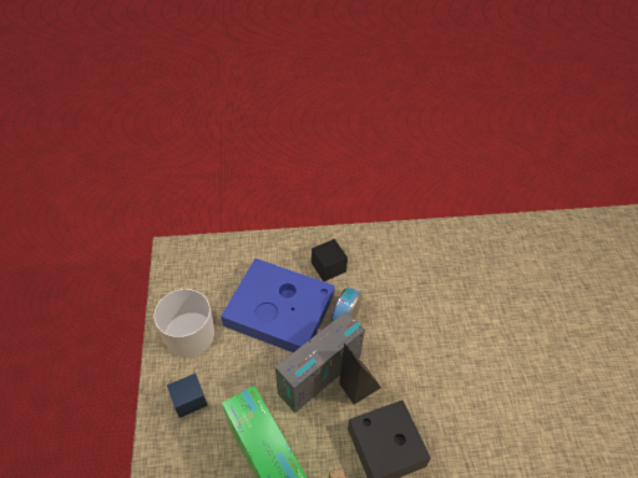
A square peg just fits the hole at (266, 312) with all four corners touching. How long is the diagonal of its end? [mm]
47 mm
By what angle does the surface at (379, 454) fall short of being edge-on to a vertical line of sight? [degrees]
90 deg
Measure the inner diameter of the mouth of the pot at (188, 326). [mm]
103 mm
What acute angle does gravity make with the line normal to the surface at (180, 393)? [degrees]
0 deg
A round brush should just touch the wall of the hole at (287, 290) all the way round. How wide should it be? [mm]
36 mm
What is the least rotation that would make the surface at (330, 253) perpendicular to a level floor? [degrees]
90 deg
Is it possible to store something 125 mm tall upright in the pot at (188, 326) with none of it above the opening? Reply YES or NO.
NO
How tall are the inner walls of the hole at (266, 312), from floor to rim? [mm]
5 mm
